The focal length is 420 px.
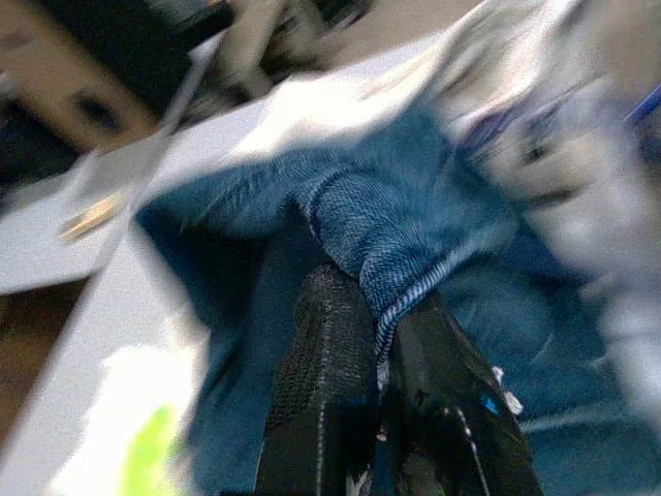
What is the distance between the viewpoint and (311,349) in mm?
64

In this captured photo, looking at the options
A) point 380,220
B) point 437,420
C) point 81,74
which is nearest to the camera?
point 437,420

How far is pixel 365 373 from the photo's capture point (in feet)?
0.205

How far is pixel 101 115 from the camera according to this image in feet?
2.887

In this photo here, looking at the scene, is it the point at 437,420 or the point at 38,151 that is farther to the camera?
the point at 38,151

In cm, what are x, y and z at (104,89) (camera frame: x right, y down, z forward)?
(-45.9, -32.1, 82.8)

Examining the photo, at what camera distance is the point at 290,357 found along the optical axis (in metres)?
0.065

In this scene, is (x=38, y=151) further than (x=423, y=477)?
Yes

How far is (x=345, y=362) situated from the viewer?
63 millimetres

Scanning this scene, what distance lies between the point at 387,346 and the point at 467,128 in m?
0.316

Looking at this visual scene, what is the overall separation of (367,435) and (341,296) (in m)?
0.023

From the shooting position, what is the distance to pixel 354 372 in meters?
0.062

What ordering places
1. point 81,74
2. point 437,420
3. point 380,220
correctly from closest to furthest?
point 437,420 → point 380,220 → point 81,74

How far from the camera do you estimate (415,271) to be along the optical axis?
0.072 meters

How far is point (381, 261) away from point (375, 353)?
0.016 meters

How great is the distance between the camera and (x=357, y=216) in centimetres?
8.5

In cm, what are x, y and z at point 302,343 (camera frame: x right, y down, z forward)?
(-0.5, 1.5, 6.6)

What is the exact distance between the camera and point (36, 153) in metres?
0.977

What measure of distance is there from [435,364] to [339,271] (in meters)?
0.027

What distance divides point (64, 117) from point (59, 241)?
0.294 meters

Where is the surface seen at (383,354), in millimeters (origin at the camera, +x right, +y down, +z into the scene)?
(8, 17, 67)
